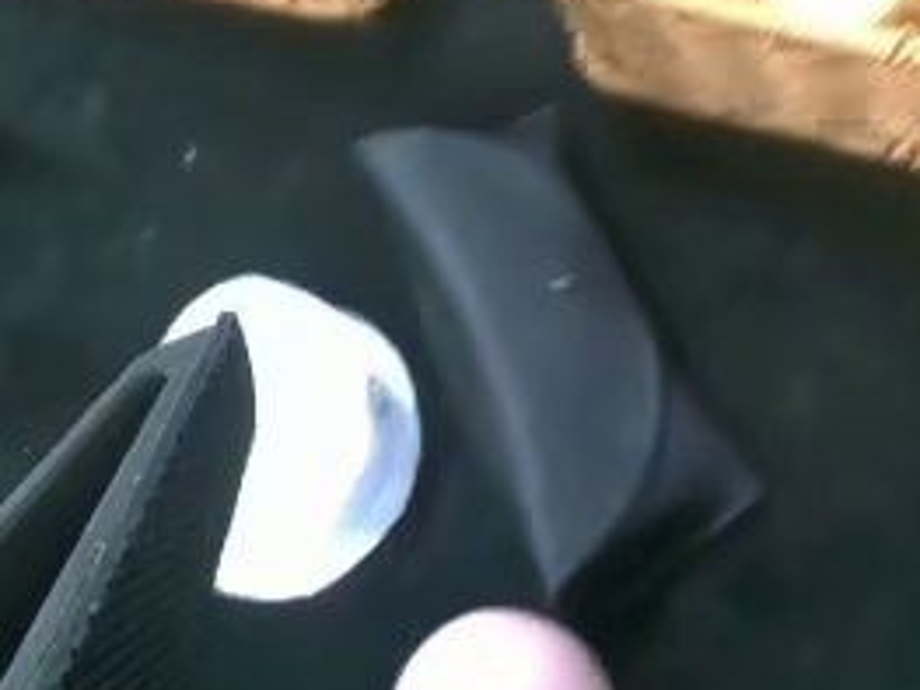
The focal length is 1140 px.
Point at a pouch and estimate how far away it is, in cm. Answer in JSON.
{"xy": [533, 355], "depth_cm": 34.7}
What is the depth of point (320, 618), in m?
0.383
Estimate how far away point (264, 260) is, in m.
0.433
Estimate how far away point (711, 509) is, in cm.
34.3
